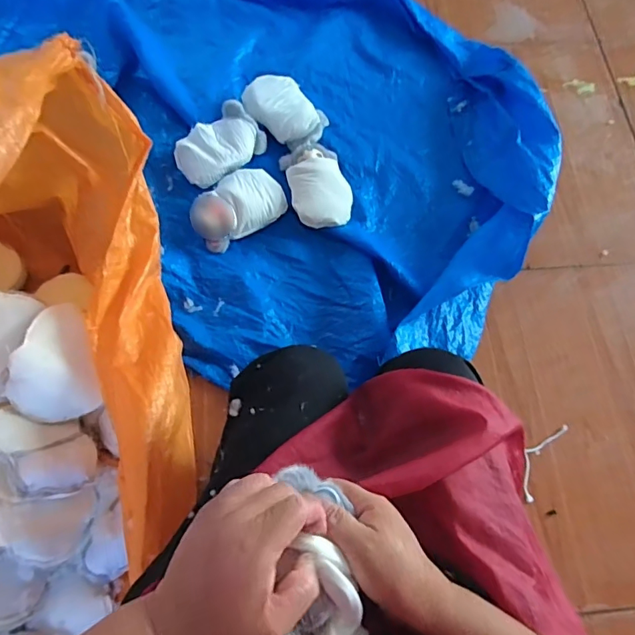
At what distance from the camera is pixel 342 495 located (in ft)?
1.260

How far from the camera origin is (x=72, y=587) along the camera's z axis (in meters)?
0.691

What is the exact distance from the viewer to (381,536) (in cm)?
35.1

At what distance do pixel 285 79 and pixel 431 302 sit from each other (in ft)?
1.908

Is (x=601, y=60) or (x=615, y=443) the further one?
(x=601, y=60)

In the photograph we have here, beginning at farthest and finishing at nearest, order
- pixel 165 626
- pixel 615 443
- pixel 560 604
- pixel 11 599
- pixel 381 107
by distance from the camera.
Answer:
pixel 381 107
pixel 615 443
pixel 11 599
pixel 560 604
pixel 165 626

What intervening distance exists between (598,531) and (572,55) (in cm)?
104.8

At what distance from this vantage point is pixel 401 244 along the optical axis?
0.955m

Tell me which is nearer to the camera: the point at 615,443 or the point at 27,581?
the point at 27,581

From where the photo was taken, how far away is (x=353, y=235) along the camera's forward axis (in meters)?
0.920

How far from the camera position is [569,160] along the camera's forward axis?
3.398ft

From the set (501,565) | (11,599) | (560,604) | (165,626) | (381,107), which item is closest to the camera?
(165,626)

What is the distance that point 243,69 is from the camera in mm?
1079

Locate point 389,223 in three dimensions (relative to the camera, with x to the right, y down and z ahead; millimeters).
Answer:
(147, -191, 975)

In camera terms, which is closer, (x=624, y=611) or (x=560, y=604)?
(x=560, y=604)

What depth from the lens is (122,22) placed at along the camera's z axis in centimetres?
104.3

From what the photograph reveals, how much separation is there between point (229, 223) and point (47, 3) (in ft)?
2.388

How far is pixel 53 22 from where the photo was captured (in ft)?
3.667

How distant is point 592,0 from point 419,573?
1433mm

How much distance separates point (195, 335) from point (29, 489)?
13.48 inches

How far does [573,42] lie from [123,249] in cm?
114.5

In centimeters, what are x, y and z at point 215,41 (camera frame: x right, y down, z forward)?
(-23.3, -62.8, 109.5)

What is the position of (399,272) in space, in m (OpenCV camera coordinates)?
(0.150, -0.082, 0.877)
